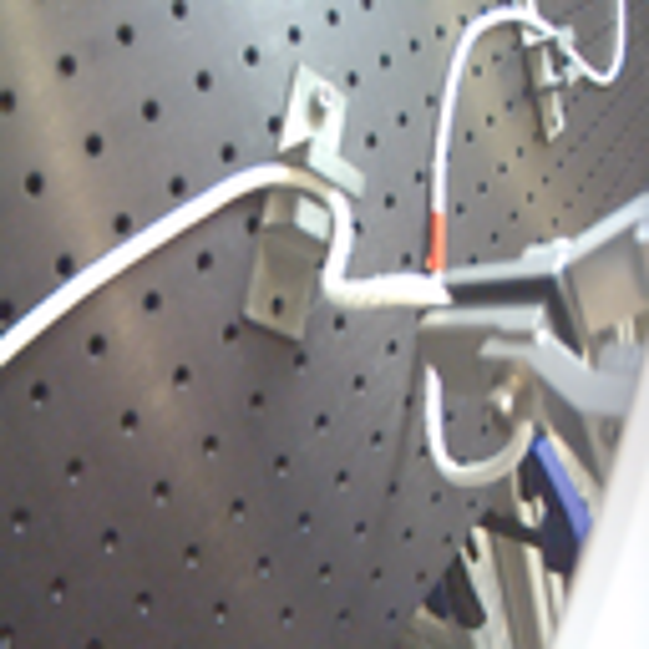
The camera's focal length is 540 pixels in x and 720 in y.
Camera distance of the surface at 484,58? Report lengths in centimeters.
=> 30.8 centimetres
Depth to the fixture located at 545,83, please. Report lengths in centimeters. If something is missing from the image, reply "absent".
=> 34.6 centimetres
